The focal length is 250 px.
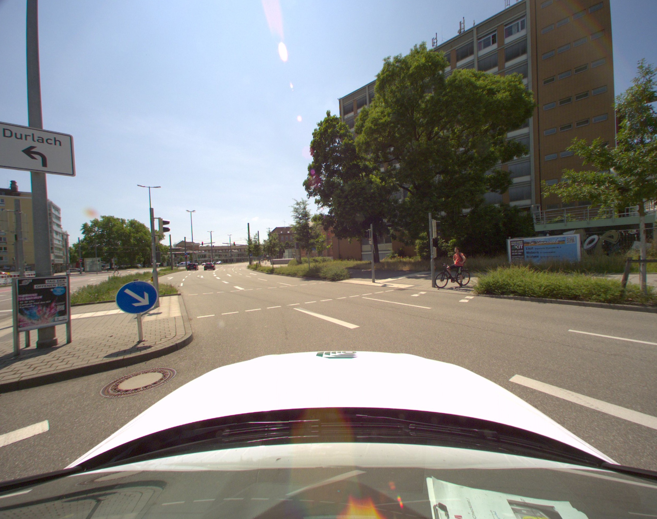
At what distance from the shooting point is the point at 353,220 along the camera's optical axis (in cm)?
2375

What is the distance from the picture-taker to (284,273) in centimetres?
2592

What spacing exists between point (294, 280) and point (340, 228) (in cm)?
1040

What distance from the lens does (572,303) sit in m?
7.05

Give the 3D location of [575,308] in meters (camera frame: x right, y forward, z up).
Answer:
(6.57, 6.66, -1.35)

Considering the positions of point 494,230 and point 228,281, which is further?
point 494,230

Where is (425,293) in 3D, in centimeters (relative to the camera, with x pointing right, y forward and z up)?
(385, 1024, -145)

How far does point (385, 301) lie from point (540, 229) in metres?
13.9

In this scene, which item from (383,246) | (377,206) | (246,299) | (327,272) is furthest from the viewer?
(383,246)

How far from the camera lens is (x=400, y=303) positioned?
8270 mm

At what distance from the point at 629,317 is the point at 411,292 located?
6.14 metres

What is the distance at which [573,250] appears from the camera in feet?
45.9

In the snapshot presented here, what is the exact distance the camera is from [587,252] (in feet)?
47.4

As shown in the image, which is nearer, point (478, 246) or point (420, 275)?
point (420, 275)

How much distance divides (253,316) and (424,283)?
30.7 feet

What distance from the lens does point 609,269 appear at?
1166 cm

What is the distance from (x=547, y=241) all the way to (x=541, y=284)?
962 centimetres

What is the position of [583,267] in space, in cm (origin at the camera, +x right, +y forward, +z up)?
(1260, 1239, -47)

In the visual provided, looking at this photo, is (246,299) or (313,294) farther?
(313,294)

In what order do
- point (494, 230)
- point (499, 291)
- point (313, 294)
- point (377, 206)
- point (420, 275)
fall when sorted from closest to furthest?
point (499, 291) → point (313, 294) → point (420, 275) → point (377, 206) → point (494, 230)

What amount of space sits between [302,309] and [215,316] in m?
2.48

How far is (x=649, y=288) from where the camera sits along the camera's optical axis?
6.97 meters

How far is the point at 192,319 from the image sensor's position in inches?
260
